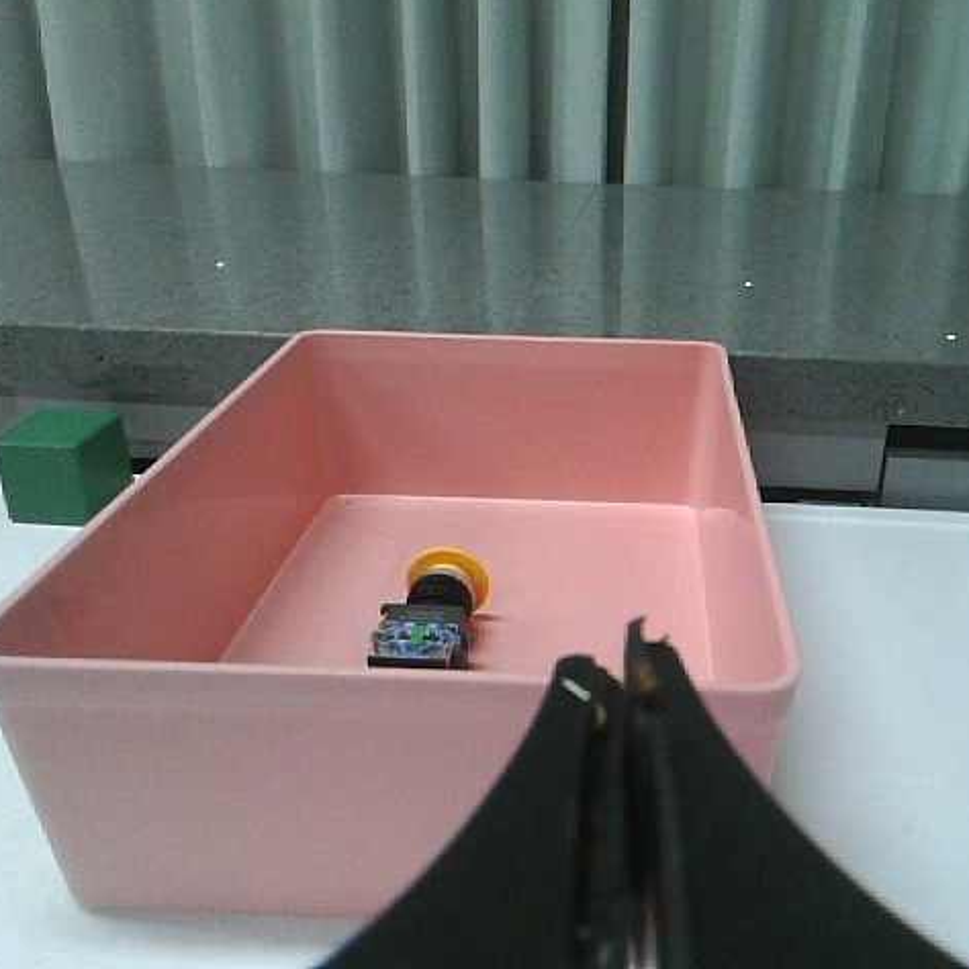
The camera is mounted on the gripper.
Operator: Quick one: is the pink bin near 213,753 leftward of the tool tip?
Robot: yes
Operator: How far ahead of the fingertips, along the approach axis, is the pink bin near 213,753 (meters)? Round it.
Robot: 0.15m along the approach axis.
